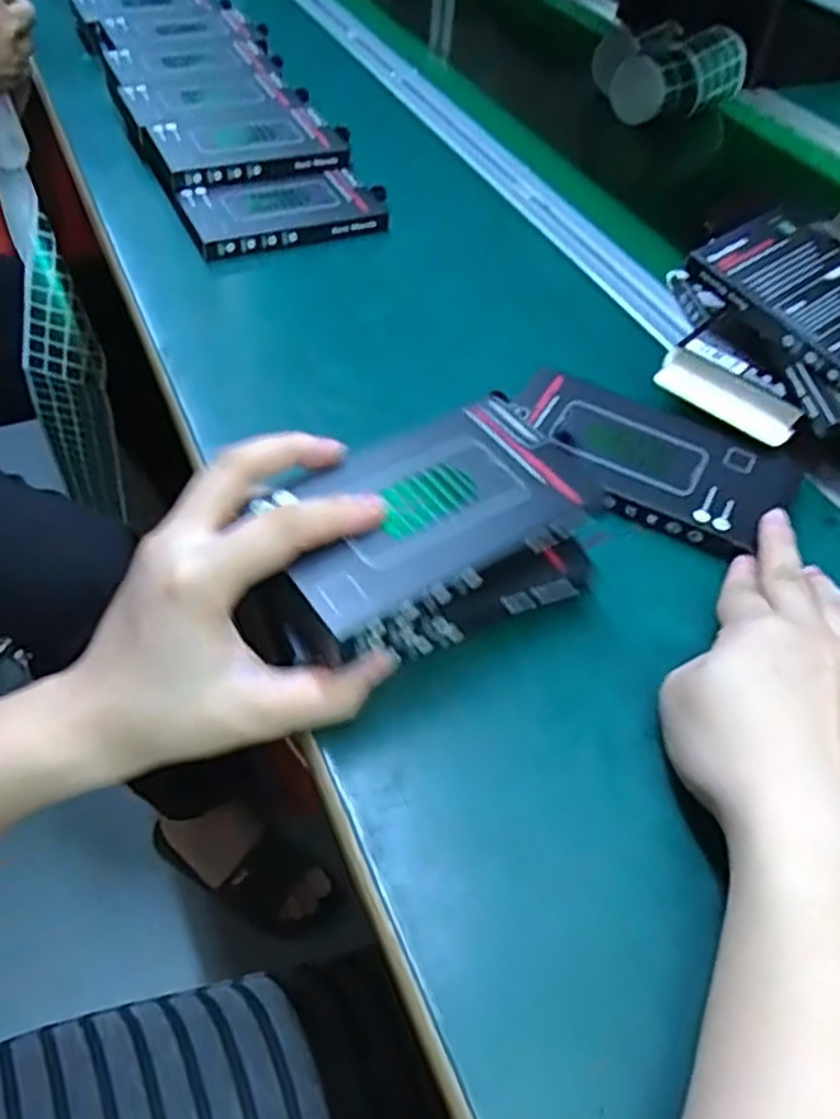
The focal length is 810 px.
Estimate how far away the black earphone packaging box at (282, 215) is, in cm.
57.3
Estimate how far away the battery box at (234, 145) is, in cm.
61.0
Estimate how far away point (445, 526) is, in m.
0.323
